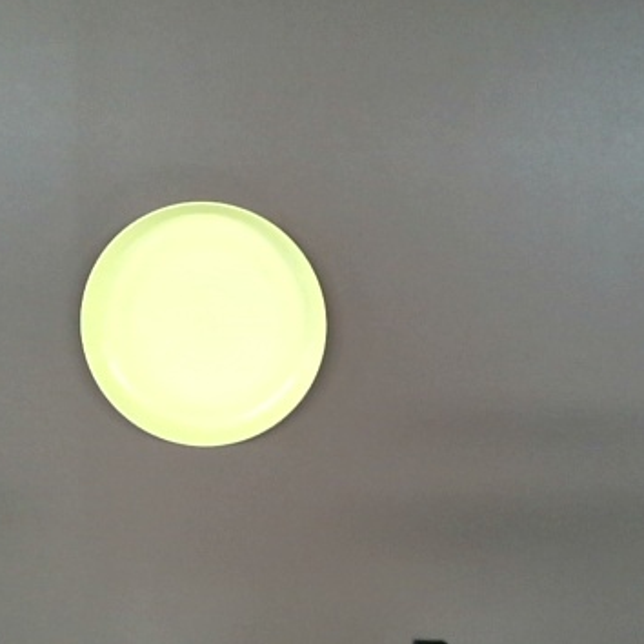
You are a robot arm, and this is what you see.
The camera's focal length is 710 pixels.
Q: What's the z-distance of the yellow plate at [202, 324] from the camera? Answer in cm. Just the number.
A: 54.5
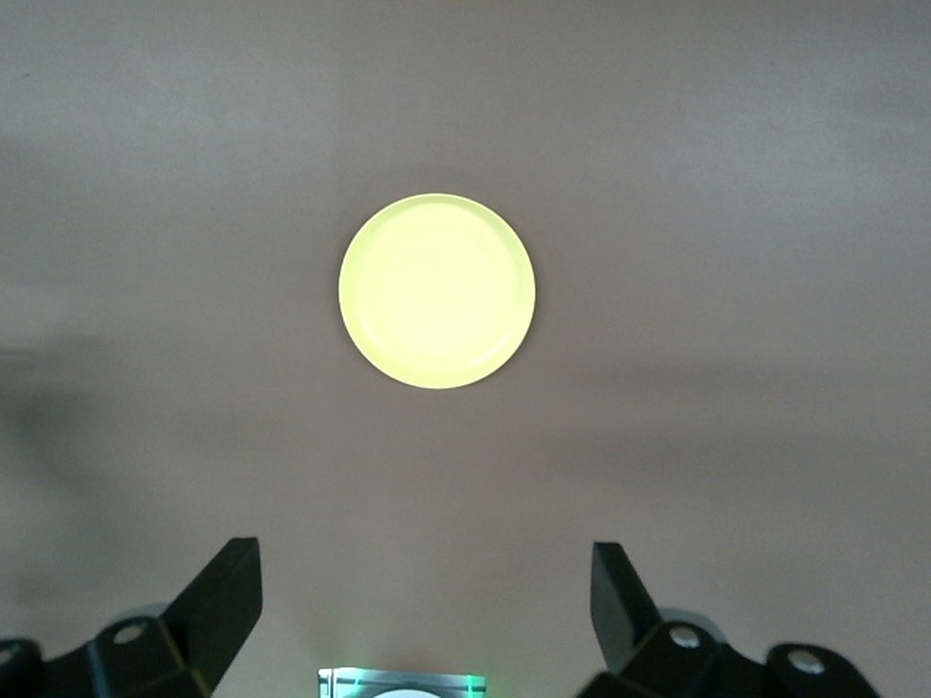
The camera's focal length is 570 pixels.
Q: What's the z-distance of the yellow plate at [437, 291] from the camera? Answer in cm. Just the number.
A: 54.7
